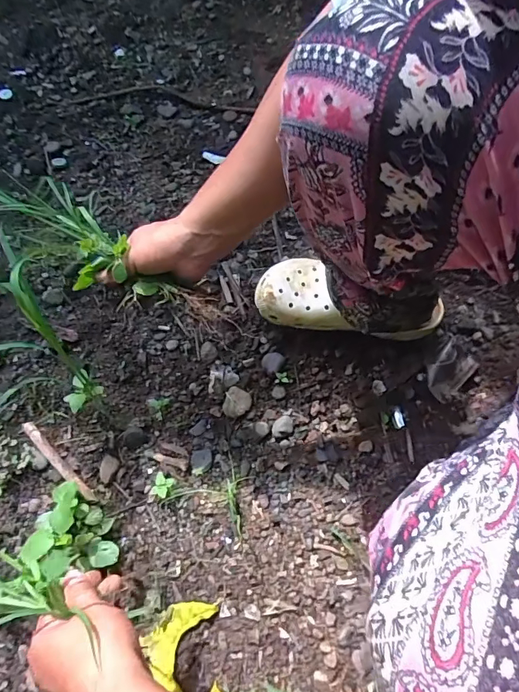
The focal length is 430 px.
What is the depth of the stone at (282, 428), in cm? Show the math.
Edges: (282, 415), (282, 438)
Actual size: about 3.1 cm
Apparent size = 438 - 415 = 23 px
Depth = focal length * actual size / apparent size = 430 * 3.1 / 23 = 58.0 cm
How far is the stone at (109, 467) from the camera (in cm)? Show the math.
Edges: (114, 457), (102, 483)
Actual size: about 4.0 cm
Apparent size = sqrt((114 - 102)^2 + (483 - 457)^2) = 29 px
Depth = focal length * actual size / apparent size = 430 * 4.0 / 29 = 59.3 cm
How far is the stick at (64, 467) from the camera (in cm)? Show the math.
Edges: (23, 423), (93, 502)
Actual size: about 14.2 cm
Apparent size = sqrt((93 - 23)^2 + (502 - 423)^2) = 106 px
Depth = focal length * actual size / apparent size = 430 * 14.2 / 106 = 57.6 cm
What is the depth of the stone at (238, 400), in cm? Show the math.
Edges: (236, 386), (236, 418)
Actual size: about 4.7 cm
Apparent size = 418 - 386 = 32 px
Depth = focal length * actual size / apparent size = 430 * 4.7 / 32 = 63.2 cm
